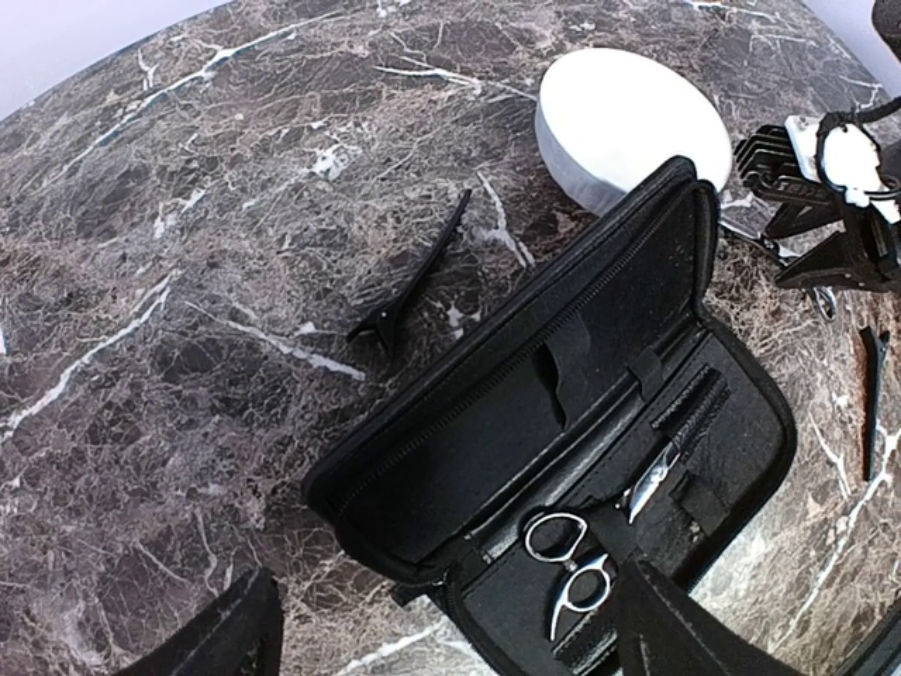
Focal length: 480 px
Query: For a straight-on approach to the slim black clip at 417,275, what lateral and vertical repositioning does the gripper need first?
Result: 0.6 in to the left, 0.6 in up
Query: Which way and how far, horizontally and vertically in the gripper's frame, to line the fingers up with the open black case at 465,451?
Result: 0.3 in to the right, 1.1 in down
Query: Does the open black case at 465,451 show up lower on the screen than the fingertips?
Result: no
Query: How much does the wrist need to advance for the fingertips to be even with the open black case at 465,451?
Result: about 3.5 in
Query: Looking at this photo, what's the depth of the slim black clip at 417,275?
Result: about 9.9 in
